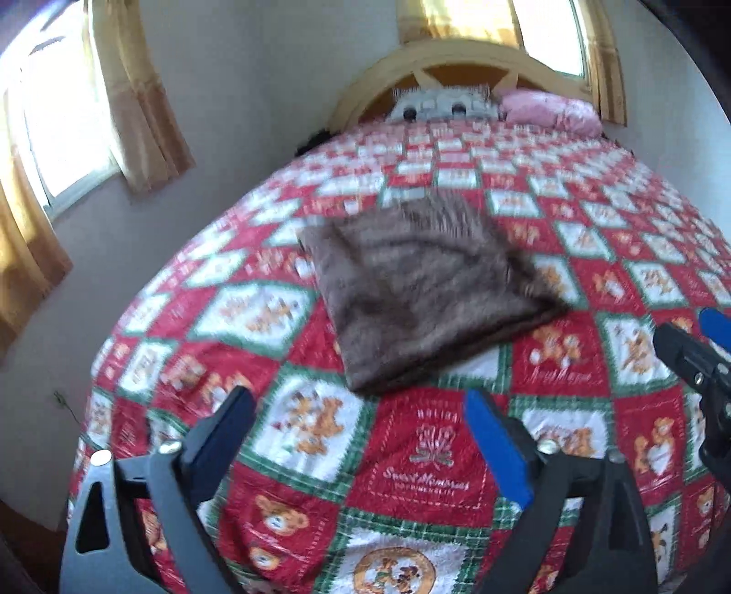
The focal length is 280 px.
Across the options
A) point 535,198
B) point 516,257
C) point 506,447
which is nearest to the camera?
point 506,447

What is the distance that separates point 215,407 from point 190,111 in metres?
1.63

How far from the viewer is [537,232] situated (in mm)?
312

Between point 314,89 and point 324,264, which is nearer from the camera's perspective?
point 324,264

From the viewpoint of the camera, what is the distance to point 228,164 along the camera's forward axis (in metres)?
1.38

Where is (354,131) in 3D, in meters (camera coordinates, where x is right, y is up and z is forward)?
(-0.011, 0.896, 1.180)

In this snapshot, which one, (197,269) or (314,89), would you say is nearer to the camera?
(197,269)

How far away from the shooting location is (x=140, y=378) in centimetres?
25.6

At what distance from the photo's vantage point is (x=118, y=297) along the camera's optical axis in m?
0.90

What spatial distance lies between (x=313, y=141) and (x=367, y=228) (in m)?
1.60

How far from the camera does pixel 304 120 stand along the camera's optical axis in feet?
5.35

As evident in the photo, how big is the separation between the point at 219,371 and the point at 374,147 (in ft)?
2.80

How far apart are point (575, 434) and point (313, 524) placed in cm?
18.9

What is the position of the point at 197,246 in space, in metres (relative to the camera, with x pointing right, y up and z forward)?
(-0.329, 0.134, 0.500)

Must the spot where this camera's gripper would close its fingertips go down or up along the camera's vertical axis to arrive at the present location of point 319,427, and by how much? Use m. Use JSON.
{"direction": "down", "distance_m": 0.048}

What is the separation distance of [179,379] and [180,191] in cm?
131.4

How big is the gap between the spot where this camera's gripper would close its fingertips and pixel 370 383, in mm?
68

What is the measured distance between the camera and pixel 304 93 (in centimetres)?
148.9

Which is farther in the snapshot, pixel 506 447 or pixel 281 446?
pixel 281 446

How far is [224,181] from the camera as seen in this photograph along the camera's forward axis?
138.0 centimetres

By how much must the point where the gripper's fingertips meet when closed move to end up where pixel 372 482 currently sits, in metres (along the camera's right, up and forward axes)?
(0.010, -0.074, 0.024)

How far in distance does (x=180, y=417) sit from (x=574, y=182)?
2.489 feet

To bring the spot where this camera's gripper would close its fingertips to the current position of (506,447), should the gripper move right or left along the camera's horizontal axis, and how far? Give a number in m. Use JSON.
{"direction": "right", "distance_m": 0.049}

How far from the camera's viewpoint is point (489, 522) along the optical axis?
11.8 cm

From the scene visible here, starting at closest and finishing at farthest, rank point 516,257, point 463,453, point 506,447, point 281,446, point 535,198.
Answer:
point 506,447
point 463,453
point 281,446
point 516,257
point 535,198

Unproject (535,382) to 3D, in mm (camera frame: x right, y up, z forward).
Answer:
(136, -54, 177)

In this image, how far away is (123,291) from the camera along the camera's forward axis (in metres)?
0.93
